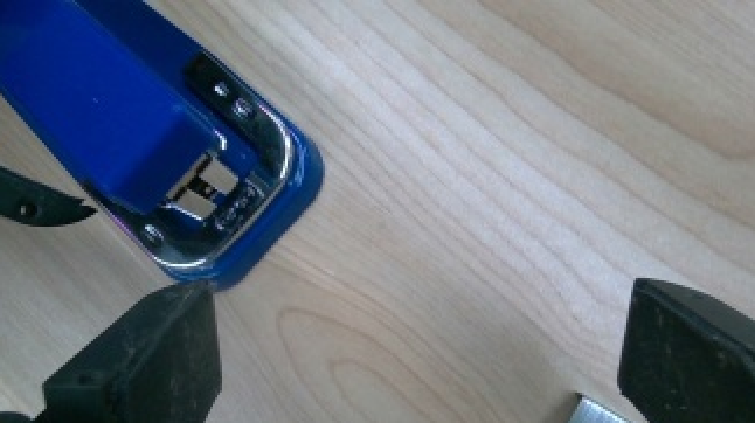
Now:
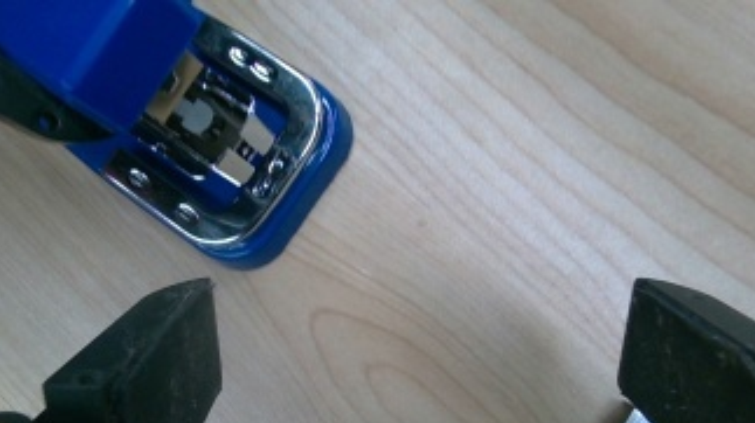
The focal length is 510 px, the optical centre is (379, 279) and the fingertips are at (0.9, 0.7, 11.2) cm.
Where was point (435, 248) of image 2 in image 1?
[395, 249]
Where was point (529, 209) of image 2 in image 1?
[484, 210]
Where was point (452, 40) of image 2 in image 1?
[410, 53]
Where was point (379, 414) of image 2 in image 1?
[343, 408]
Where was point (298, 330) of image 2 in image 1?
[266, 329]
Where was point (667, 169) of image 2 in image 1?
[613, 171]
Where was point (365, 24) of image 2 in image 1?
[329, 39]
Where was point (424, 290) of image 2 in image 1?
[385, 289]
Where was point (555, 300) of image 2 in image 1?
[509, 296]
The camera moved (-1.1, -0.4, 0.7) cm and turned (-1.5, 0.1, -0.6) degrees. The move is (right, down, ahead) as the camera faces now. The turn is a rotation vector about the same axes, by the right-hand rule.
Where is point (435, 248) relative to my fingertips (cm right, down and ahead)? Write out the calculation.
In image 1: (395, 249)
Lens distortion: small
Without the rotation = (395, 249) rotated by (1.5, -0.1, 0.6) degrees = (395, 236)
Parallax in x = 395 − 435 = -40 px
Pixels from centre = 395 − 379 = 16 px
Depth = (focal length × move right − pixels from centre × move ahead) ÷ parallax = (510 × (-1.1) − 16 × 0.7) ÷ (-40) = (-561 − 11.2) ÷ (-40) = -572.2 ÷ (-40) = 14.3 cm
Right of the camera = (x − centre x) × depth ÷ focal length = (435 − 379) × 14.3 ÷ 510 = 1.6 cm
Down from the camera = (y − centre y) × depth ÷ focal length = (248 − 279) × 14.3 ÷ 510 = -0.9 cm
From the fingertips = (right, down, depth) − fingertips = (1.6, -0.9, 14.3) − (0.9, 0.7, 11.2) = (0.7, -1.6, 3.1) cm
Between the fingers? no
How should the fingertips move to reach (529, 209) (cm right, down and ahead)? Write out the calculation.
In image 1: (484, 210)
Lens distortion: small
Without the rotation = (484, 210) rotated by (1.5, -0.1, 0.6) degrees = (484, 197)
Parallax in x = 484 − 529 = -45 px
Pixels from centre = 484 − 379 = 105 px
Depth = (focal length × move right − pixels from centre × move ahead) ÷ parallax = (510 × (-1.1) − 105 × 0.7) ÷ (-45) = (-561 − 73.5) ÷ (-45) = -634.5 ÷ (-45) = 14.1 cm
Right of the camera = (x − centre x) × depth ÷ focal length = (529 − 379) × 14.1 ÷ 510 = 4.1 cm
Down from the camera = (y − centre y) × depth ÷ focal length = (209 − 279) × 14.1 ÷ 510 = -1.9 cm
From the fingertips = (right, down, depth) − fingertips = (4.1, -1.9, 14.1) − (0.9, 0.7, 11.2) = (3.2, -2.6, 2.9) cm
Between the fingers? no
